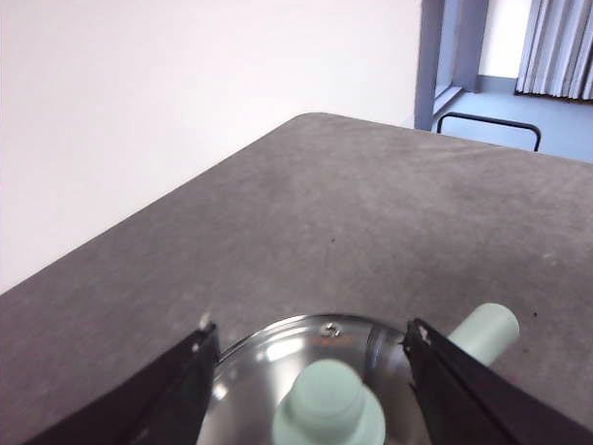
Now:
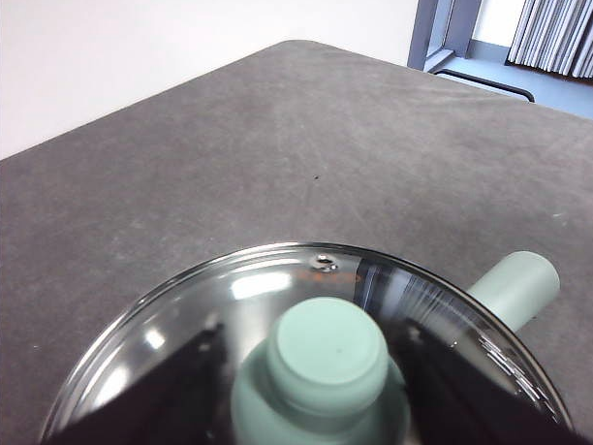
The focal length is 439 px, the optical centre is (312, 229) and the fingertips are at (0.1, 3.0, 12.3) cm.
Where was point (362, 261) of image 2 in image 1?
[358, 325]
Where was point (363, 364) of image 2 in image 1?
[347, 400]
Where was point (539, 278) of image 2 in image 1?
[500, 326]
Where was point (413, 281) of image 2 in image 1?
[397, 339]
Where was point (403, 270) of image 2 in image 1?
[388, 330]
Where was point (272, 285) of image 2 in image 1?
[295, 349]
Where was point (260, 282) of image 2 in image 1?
[286, 347]
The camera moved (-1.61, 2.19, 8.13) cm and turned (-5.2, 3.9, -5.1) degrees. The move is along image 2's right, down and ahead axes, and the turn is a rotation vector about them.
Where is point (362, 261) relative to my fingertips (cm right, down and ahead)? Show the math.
Match in image 1: (358, 325)
Lens distortion: small
Without the rotation = (358, 325) rotated by (5.2, -3.9, 5.1) degrees = (321, 286)
Disparity in x = 321 - 362 = -41 px
Pixels from centre = 321 - 312 = 9 px
Depth = (focal length * move right - pixels from centre * move ahead) / disparity = (439 * (-1.61) - 9 * 8.13) / (-41) = (-706.79 - 73.17) / (-41) = -779.96 / (-41) = 19.0 cm
Right of the camera = (x - centre x) * depth / focal length = (362 - 312) * 19.0 / 439 = 2.2 cm
Down from the camera = (y - centre y) * depth / focal length = (261 - 229) * 19.0 / 439 = 1.4 cm
From the fingertips = (right, down, depth) - fingertips = (2.2, 1.4, 19.0) - (0.1, 3.0, 12.3) = (2.1, -1.6, 6.7) cm
Between the fingers? no
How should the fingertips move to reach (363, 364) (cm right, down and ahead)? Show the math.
Match in image 1: (347, 400)
Lens distortion: small
Without the rotation = (347, 400) rotated by (5.2, -3.9, 5.1) degrees = (303, 356)
Disparity in x = 303 - 363 = -60 px
Pixels from centre = 303 - 312 = -9 px
Depth = (focal length * move right - pixels from centre * move ahead) / disparity = (439 * (-1.61) - (-9) * 8.13) / (-60) = (-706.79 - (-73.17)) / (-60) = -633.62 / (-60) = 10.6 cm
Right of the camera = (x - centre x) * depth / focal length = (363 - 312) * 10.6 / 439 = 1.2 cm
Down from the camera = (y - centre y) * depth / focal length = (364 - 229) * 10.6 / 439 = 3.3 cm
From the fingertips = (right, down, depth) - fingertips = (1.2, 3.3, 10.6) - (0.1, 3.0, 12.3) = (1.1, 0.3, -1.7) cm
Between the fingers? yes
